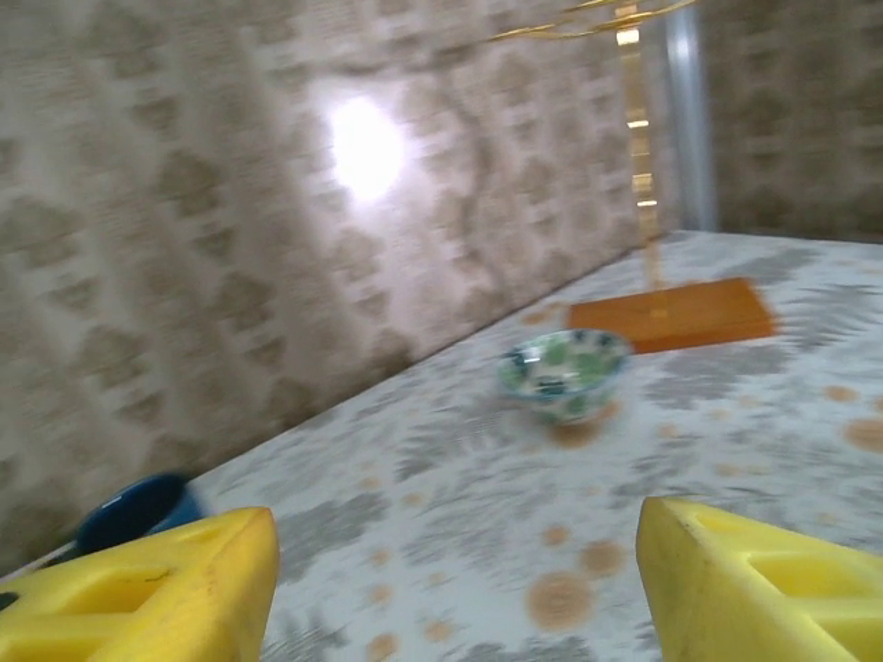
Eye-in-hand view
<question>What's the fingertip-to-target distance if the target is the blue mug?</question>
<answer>about 44.2 centimeters</answer>
